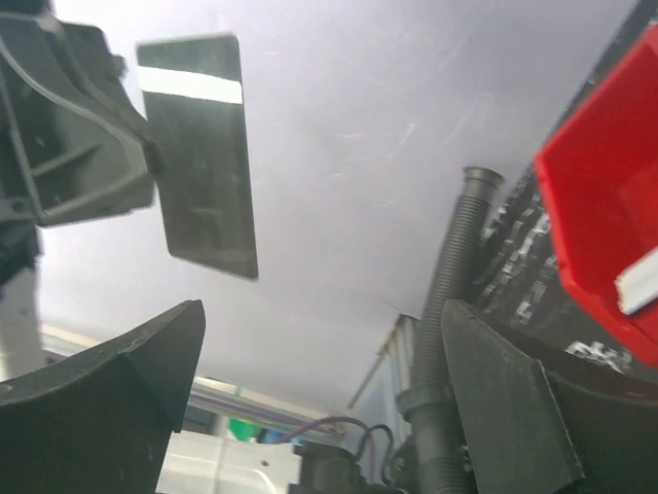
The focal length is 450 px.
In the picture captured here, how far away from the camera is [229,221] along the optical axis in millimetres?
177

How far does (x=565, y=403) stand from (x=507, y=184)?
21.75 inches

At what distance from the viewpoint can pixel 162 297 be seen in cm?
76.2

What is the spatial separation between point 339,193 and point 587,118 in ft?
1.17

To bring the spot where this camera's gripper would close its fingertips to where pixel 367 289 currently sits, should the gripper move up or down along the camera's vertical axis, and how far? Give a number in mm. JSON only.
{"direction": "down", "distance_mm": 49}

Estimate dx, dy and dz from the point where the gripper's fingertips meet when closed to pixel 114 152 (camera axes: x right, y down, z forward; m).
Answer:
(-0.090, -0.061, 0.043)

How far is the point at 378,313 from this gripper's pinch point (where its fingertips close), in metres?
0.61

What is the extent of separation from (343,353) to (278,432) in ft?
0.64

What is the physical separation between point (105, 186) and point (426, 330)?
42.6 cm

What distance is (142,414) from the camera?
0.317 feet

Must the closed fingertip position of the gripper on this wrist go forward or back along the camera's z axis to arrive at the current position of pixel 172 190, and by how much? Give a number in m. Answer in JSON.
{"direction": "forward", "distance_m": 0.038}

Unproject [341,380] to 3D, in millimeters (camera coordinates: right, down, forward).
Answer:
(24, 251, 839)

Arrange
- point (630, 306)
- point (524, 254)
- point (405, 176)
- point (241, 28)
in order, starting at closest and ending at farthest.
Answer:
1. point (630, 306)
2. point (524, 254)
3. point (241, 28)
4. point (405, 176)

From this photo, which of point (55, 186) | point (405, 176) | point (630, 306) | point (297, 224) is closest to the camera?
point (55, 186)

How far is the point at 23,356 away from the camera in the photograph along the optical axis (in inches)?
14.72

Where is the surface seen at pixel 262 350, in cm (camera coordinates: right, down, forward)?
(-12.1, 18.9, 81.1)

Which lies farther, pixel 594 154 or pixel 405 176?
pixel 405 176

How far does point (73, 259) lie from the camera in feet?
2.40

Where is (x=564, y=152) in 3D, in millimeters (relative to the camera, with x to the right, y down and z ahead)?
(189, -75, 356)

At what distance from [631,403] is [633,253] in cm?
31.8

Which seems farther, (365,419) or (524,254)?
(365,419)

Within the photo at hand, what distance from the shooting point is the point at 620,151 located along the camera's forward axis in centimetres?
34.9

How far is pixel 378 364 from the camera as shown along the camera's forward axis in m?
0.79

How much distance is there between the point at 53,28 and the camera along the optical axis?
0.23 meters

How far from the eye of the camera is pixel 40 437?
0.06 meters

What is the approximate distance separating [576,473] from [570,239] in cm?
26.9

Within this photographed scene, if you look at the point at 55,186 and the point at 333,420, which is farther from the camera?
the point at 333,420
